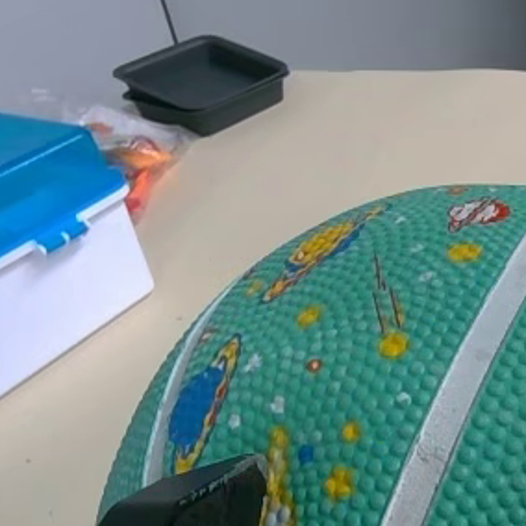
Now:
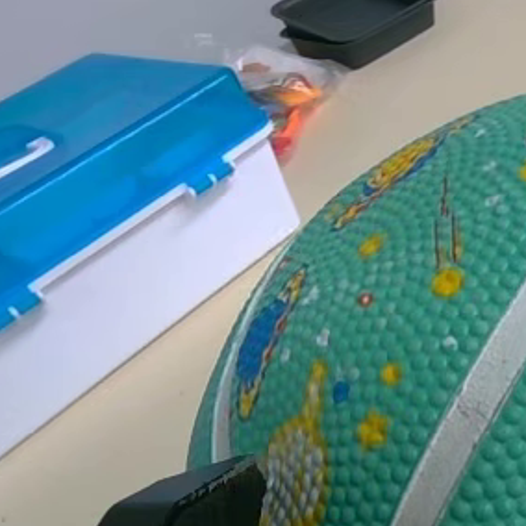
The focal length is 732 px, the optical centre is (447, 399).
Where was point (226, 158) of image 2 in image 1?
[81, 217]
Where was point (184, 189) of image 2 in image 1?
[33, 247]
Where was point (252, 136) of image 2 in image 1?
[108, 196]
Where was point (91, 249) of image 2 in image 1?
out of view
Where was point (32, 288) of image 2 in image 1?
out of view
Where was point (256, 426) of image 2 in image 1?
hidden
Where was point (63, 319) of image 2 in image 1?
out of view
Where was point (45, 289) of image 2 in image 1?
out of view
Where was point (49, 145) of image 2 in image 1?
out of view
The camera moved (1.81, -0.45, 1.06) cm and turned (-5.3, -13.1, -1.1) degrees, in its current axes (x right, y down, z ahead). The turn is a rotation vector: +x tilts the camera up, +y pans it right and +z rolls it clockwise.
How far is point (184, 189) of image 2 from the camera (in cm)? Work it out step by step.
Same point in image 1: (33, 247)
Lens distortion: too large to triangulate
Depth: about 37.0 cm
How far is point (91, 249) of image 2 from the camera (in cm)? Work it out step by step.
Same point in image 1: out of view, so can't triangulate
Depth: about 34.7 cm
